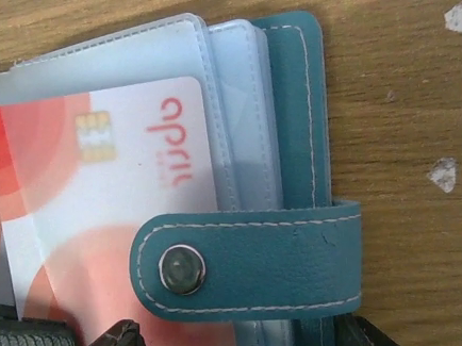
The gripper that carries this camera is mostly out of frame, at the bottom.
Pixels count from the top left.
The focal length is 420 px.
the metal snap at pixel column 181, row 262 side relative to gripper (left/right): left
